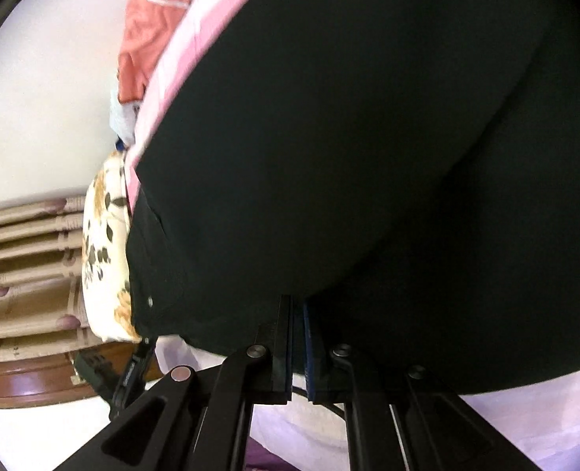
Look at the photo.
- Do you have the black pants in sight? Return a boolean.
- True
- Depth-wise, the spot at 258,127 or the spot at 497,239: which comes first?
- The spot at 497,239
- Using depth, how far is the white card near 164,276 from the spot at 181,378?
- Not visible
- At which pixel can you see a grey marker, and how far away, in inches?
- Not in frame
